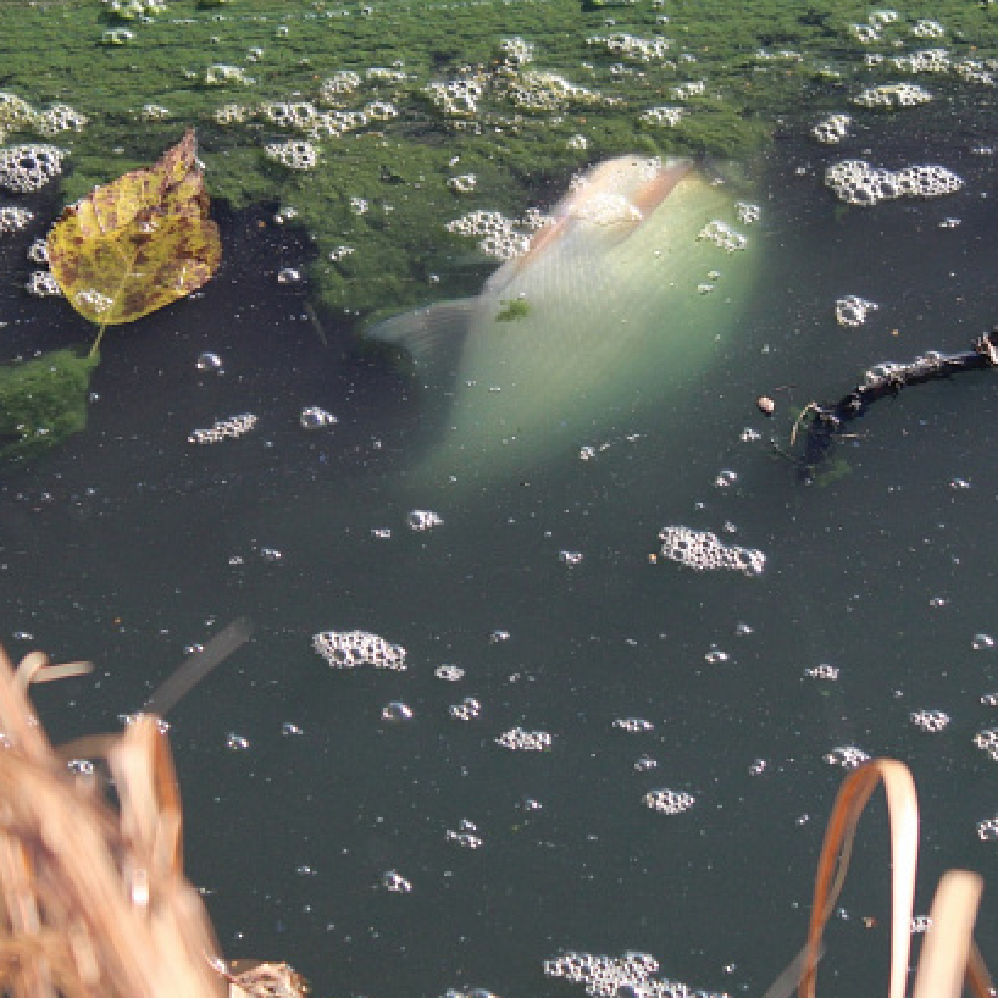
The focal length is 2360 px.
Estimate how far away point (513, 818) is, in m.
0.588
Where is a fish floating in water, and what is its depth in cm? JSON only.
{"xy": [589, 318], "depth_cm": 68.6}
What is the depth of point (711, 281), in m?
0.694
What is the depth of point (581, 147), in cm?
73.2
